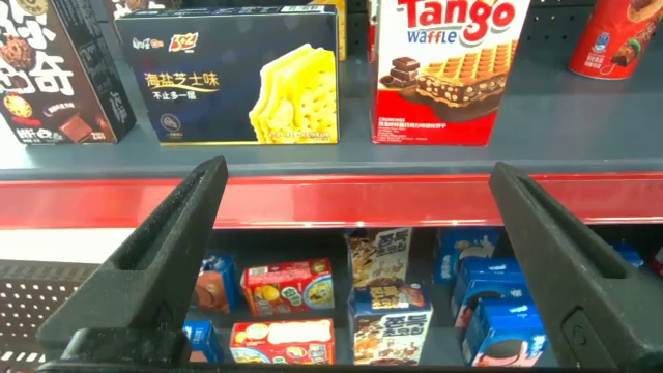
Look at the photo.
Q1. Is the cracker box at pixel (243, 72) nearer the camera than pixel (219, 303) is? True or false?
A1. True.

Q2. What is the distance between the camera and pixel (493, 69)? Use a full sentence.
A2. In this image, the depth of pixel (493, 69) is roughly 25.7 cm.

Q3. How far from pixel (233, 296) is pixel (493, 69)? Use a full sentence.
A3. The actual distance between pixel (493, 69) and pixel (233, 296) is close to 54.6 cm.

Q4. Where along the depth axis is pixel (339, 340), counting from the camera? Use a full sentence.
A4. The estimated depth of pixel (339, 340) from the camera is 57.2 cm.

